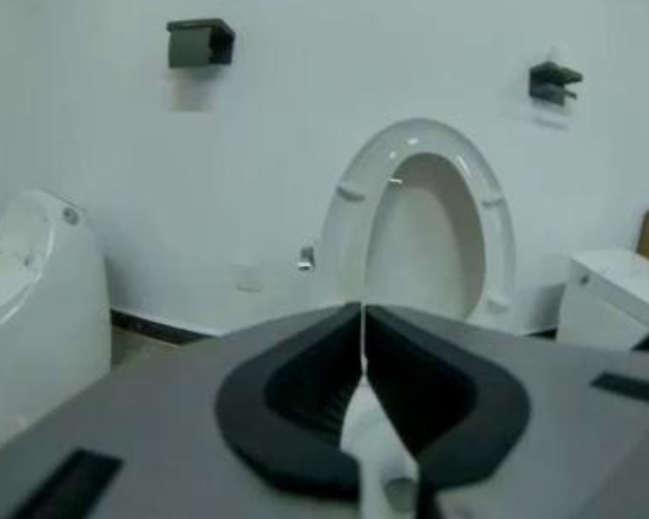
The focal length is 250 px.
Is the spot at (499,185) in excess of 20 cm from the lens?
Yes
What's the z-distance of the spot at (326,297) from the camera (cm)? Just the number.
41.1
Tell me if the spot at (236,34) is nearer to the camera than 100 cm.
Yes
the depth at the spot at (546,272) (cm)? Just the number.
81.0
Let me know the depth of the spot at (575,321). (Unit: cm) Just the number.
65.2
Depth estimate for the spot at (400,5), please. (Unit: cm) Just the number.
48.9
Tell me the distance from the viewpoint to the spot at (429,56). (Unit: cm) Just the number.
55.0
